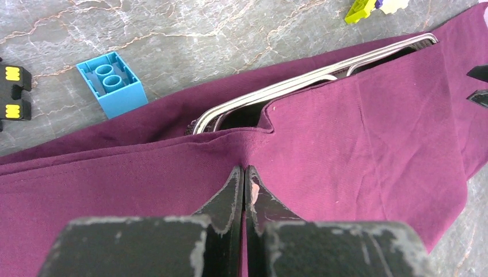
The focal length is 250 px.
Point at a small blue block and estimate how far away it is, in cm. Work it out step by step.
Location: (114, 83)
Opposite edges: (97, 57), (130, 110)
Size in the image = √((130 − 97)² + (110 − 57)²) = 62 px
Actual size ≈ 5.1 cm
Depth = focal length × actual size ÷ size in the image = 250 × 5.1 ÷ 62 = 20.6 cm
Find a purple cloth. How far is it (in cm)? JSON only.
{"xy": [365, 147], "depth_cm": 28.2}
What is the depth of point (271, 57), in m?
0.280
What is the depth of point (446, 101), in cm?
35.8
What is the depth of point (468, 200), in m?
0.509
